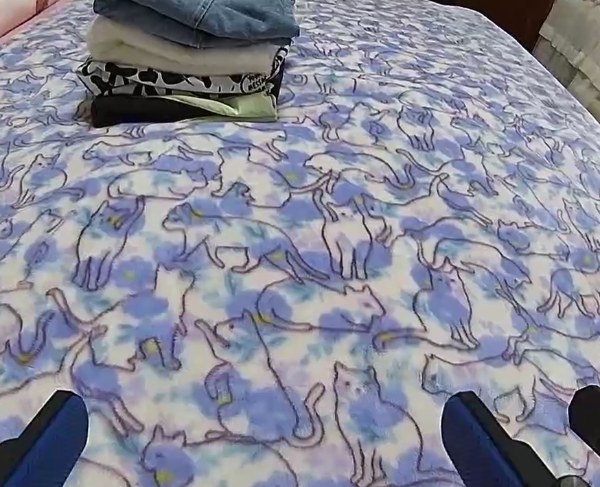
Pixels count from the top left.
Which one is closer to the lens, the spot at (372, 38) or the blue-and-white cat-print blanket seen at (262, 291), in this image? the blue-and-white cat-print blanket seen at (262, 291)
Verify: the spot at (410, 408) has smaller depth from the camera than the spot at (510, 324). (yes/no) yes
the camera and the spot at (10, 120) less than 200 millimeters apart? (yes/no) no
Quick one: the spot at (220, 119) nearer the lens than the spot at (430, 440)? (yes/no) no
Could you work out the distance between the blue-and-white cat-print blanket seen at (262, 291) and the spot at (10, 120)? 498 millimeters
